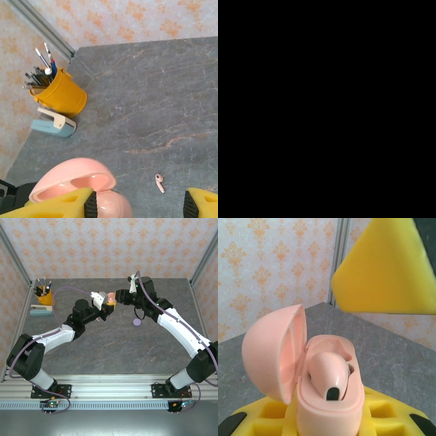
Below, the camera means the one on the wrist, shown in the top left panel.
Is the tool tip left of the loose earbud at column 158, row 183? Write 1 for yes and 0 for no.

1

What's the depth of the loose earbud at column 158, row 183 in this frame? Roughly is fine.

0.39 m

